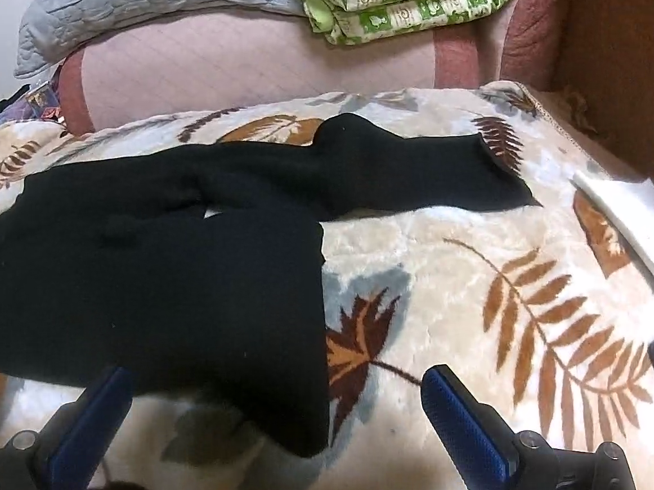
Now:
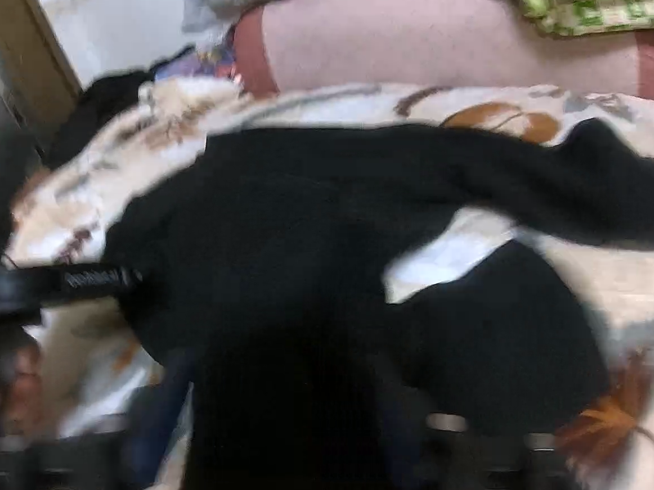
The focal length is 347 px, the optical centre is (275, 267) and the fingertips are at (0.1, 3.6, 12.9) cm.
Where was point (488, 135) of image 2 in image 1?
[254, 145]
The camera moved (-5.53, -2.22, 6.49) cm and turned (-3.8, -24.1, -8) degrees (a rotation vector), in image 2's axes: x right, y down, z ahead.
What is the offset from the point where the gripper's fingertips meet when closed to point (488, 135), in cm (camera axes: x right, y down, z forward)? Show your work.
Match in image 1: (254, 145)
Lens distortion: too large to triangulate
Depth by eye ≈ 21.9 cm
Right of the camera ≈ 16.6 cm
Down from the camera ≈ -10.3 cm
From the fingertips = (right, down, depth) − fingertips = (16.6, -10.3, 21.9) − (0.1, 3.6, 12.9) = (16.5, -13.9, 9.0) cm
Between the fingers? no
